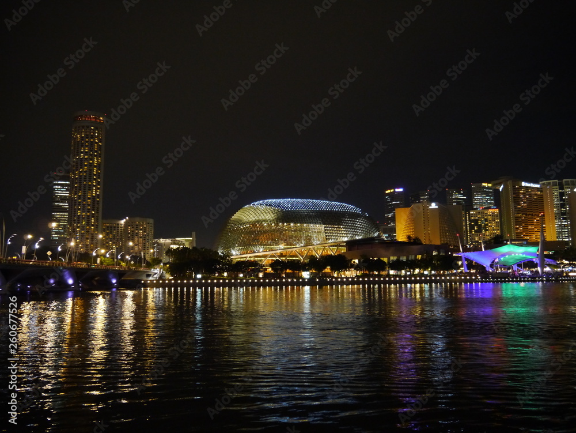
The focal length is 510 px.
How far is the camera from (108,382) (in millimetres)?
14570

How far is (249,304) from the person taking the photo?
1799 inches

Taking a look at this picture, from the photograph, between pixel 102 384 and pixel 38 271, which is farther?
pixel 38 271

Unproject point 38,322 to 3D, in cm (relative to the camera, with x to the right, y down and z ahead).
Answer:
(-1481, 630, 3058)

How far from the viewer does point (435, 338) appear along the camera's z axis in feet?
74.9

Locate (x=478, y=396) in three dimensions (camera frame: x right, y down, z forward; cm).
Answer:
(473, 447, 1274)

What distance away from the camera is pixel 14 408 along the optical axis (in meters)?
12.1

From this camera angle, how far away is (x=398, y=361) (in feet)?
57.2

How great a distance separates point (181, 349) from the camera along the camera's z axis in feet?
66.8

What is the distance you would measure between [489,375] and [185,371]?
9152 mm

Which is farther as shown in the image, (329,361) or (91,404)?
(329,361)

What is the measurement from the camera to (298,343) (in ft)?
69.7

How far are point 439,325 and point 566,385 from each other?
13898 mm

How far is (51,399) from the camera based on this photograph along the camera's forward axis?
42.3 feet

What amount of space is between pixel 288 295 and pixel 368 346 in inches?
1603

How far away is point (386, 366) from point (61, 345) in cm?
1348

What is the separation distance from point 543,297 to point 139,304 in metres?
39.2

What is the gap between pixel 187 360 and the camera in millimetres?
17875

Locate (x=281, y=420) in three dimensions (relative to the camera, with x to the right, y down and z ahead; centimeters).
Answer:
(-14, 437, 1105)

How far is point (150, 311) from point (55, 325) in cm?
1108

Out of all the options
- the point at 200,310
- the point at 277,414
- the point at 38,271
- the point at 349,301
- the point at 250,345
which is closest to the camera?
the point at 277,414

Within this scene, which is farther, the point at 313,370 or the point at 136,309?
the point at 136,309

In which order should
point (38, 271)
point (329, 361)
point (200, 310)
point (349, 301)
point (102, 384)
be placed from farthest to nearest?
point (38, 271) > point (349, 301) > point (200, 310) > point (329, 361) > point (102, 384)
